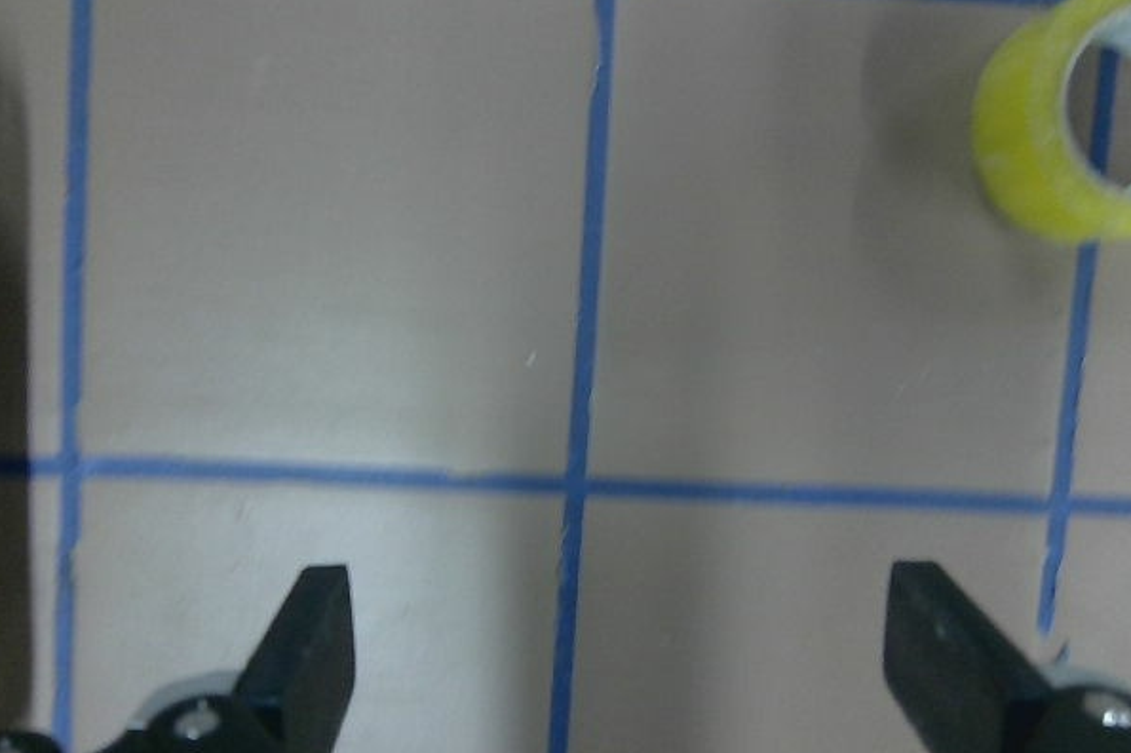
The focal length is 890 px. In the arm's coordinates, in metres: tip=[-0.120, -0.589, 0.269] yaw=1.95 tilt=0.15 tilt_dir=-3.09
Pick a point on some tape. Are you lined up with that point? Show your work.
Tape: at (1042, 181)
Going straight down, the gripper lands at: (564, 413)
Error right in the image ≈ 0.205 m
Error up in the image ≈ 0.101 m
Image right, in the arm's axes = (cos(yaw), sin(yaw)) = (cos(1.95), sin(1.95)) = (-0.370, 0.929)
Image up, in the arm's axes = (-sin(yaw), cos(yaw)) = (-0.929, -0.370)
Move = error right × image right + error up × image up = 0.205 × (-0.370, 0.929) + 0.101 × (-0.929, -0.370) = (-0.170, 0.153) m
New position = tip + move = (-0.120, -0.589) + (-0.170, 0.153) = (-0.290, -0.436) m
Length of the move = √((-0.170)² + 0.153²) = 0.229 m
Lined up (within 0.02 m)? 0.229 ≥ 0.02, so no
